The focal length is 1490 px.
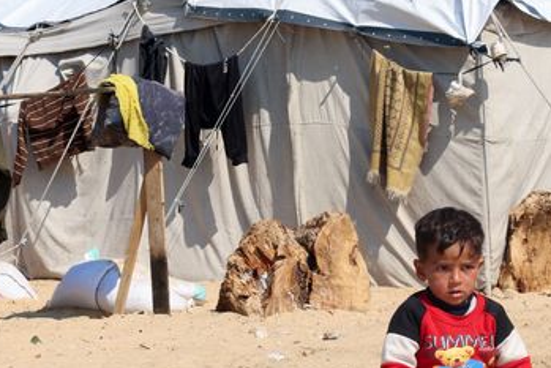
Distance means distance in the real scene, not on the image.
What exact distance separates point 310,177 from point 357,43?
112 cm

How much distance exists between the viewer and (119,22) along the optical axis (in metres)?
12.5

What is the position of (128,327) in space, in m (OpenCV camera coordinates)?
(-0.92, 0.90, 9.43)

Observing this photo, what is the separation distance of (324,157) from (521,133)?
5.09 feet

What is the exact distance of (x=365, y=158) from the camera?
1152 cm

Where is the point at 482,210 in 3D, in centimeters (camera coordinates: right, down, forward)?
(156, 20, 1118)

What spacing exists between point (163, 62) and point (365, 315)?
328cm

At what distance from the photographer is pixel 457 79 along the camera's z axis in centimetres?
1109

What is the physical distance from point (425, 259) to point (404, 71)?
666cm

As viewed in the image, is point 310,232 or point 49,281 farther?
point 49,281

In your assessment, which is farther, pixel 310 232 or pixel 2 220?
pixel 2 220

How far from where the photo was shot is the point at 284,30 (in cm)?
1176

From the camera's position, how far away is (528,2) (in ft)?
37.1

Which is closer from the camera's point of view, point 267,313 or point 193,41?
point 267,313

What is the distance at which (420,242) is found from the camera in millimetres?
4608

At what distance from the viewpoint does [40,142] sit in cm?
1249

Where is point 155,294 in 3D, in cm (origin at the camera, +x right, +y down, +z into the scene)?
(-80, 74, 1002)

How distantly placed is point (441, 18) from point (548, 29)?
45.1 inches

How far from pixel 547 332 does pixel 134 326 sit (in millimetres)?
2581

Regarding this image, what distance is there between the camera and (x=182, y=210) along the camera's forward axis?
1229cm

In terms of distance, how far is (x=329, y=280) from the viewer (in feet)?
33.4
